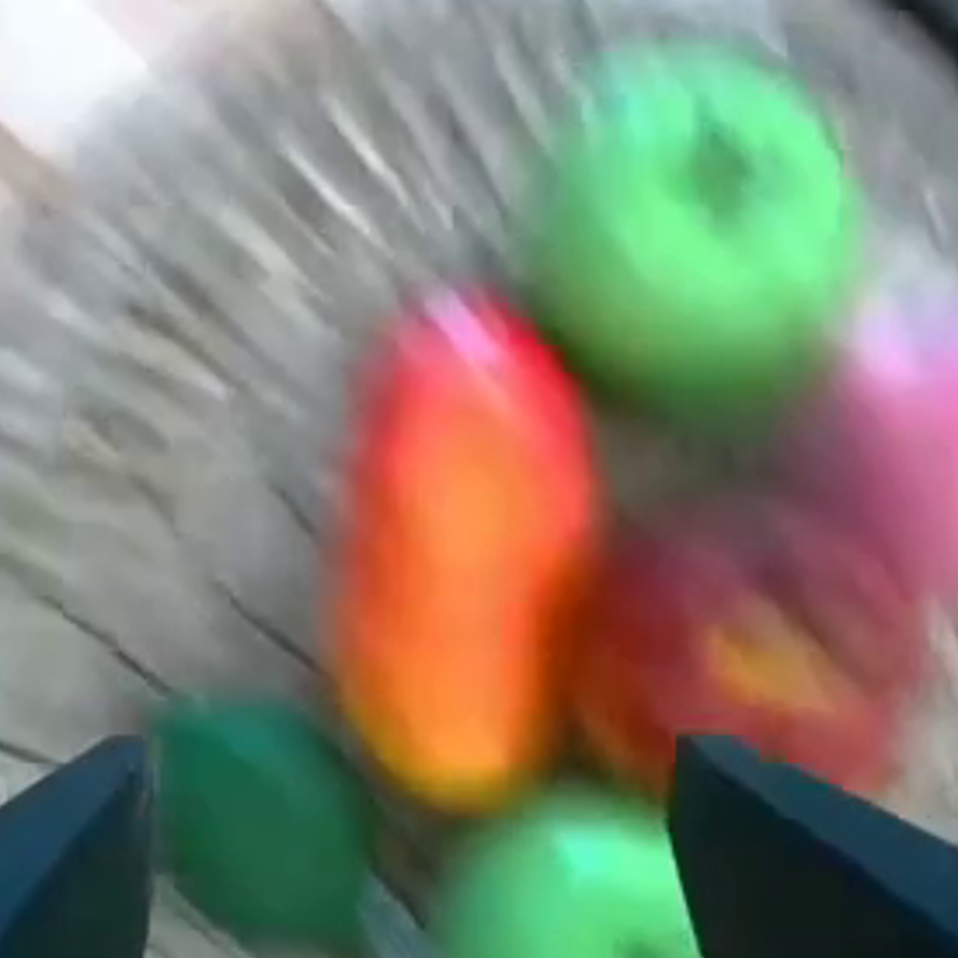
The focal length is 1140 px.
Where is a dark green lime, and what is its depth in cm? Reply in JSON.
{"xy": [263, 820], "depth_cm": 26.7}
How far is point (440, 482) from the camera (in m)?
0.247
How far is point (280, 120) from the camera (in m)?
0.317
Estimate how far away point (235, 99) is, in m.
0.318
